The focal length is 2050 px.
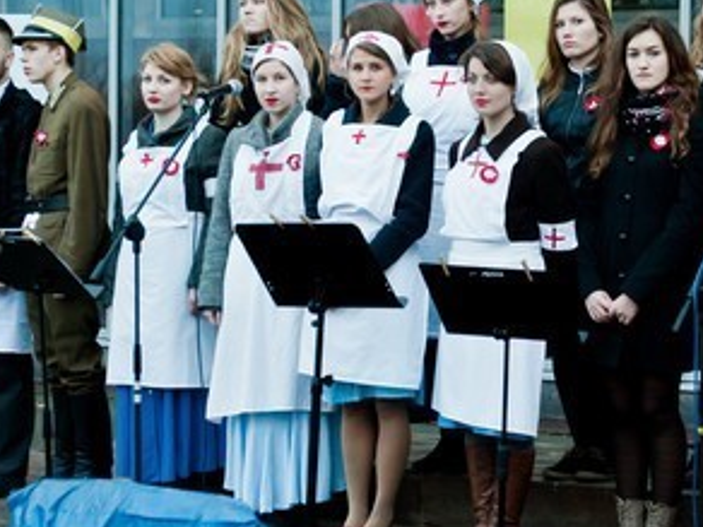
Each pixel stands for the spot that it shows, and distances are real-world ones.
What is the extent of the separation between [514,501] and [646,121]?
148 cm

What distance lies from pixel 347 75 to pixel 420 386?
1232mm

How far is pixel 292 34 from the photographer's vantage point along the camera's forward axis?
27.7 ft

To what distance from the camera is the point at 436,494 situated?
332 inches

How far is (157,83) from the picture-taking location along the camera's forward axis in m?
8.77

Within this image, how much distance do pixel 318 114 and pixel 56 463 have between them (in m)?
2.12

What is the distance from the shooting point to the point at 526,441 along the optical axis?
7425 millimetres

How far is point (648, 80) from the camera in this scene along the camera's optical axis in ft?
23.8

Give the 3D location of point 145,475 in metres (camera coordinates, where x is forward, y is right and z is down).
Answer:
(8.88, -0.88, 0.90)

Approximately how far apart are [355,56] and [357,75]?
0.08m

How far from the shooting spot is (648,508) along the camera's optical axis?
24.1 ft

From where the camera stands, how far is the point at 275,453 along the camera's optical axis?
819cm

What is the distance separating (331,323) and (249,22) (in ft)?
5.03

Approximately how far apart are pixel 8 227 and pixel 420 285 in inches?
85.0

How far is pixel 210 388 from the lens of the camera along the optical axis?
27.5 ft

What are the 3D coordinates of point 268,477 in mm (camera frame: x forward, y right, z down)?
(8197, -327, 848)

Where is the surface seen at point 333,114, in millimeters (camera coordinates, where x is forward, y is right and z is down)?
(8109, -71, -590)

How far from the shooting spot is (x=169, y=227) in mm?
8749
